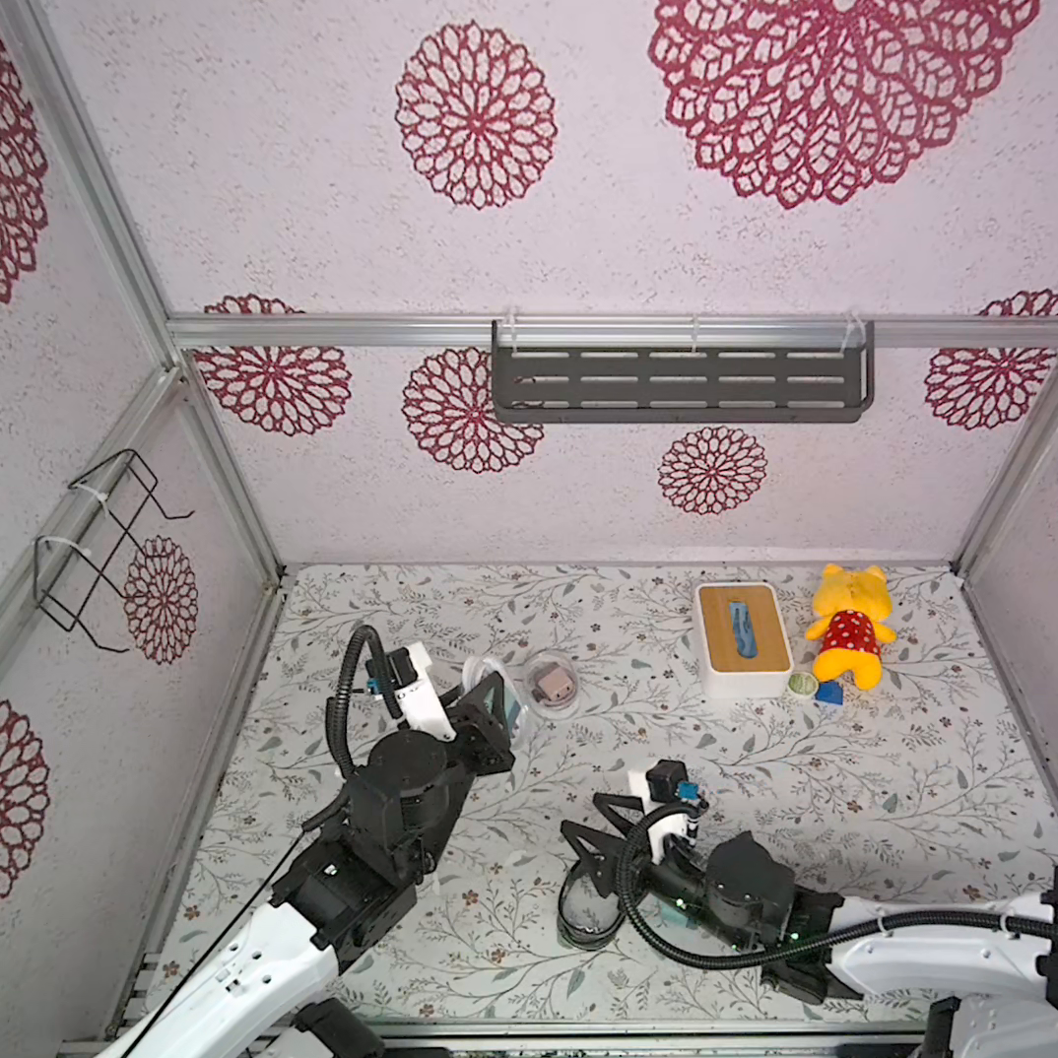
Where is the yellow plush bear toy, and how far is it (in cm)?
(852, 606), 109.0 cm
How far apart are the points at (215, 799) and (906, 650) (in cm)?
101.7
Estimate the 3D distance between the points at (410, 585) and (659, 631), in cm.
42.1
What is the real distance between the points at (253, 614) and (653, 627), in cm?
67.6
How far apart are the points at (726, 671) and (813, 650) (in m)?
0.171
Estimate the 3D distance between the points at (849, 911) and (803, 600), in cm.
67.4
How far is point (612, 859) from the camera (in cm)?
66.7
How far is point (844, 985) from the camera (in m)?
0.599
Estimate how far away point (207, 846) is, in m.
0.927
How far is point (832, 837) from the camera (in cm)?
93.5
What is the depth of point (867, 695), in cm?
107.8
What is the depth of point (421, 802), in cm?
53.4
